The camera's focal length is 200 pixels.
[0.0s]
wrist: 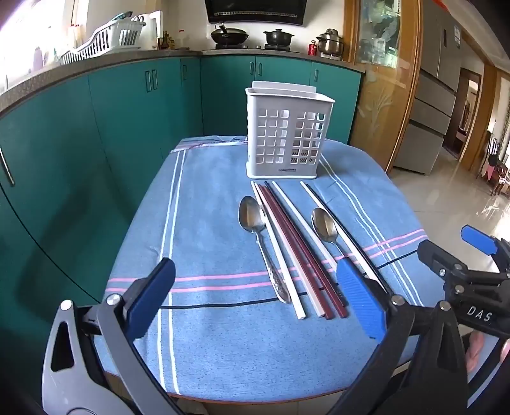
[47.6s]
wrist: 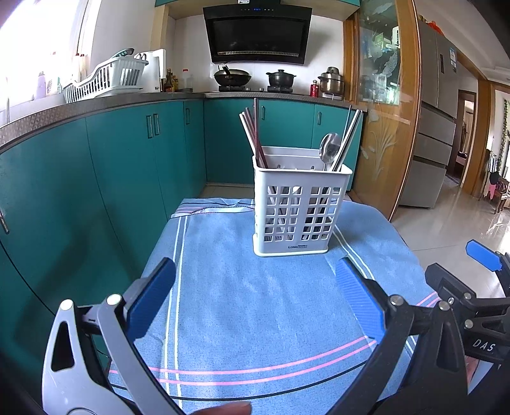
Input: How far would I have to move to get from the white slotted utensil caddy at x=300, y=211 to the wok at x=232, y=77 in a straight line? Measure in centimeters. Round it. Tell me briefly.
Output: 145 cm
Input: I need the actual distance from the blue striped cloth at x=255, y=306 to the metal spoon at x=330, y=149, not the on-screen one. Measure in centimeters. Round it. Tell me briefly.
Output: Estimated: 26 cm.
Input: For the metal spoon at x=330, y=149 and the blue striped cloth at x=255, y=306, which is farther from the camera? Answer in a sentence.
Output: The metal spoon is more distant.
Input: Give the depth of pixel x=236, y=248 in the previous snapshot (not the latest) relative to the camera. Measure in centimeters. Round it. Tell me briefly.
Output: 25 cm.
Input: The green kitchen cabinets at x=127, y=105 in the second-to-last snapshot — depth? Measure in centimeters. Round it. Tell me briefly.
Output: Around 55 cm.
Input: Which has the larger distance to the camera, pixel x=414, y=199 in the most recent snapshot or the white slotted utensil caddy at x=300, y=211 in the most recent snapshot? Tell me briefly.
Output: Pixel x=414, y=199 in the most recent snapshot, I'd say.
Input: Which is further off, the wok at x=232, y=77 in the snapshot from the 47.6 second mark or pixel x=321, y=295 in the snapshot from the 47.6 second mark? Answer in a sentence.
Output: The wok at x=232, y=77 in the snapshot from the 47.6 second mark sits farther back.
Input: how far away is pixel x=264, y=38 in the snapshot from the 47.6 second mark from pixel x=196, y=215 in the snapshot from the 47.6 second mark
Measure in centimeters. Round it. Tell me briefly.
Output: Roughly 171 cm.
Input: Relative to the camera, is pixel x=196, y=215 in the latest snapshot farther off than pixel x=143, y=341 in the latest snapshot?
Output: yes
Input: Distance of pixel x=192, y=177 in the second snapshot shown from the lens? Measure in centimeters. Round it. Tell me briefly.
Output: Roughly 126 cm from the viewpoint.
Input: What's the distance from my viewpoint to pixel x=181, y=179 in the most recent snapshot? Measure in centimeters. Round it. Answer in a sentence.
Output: I'd say 109 cm.
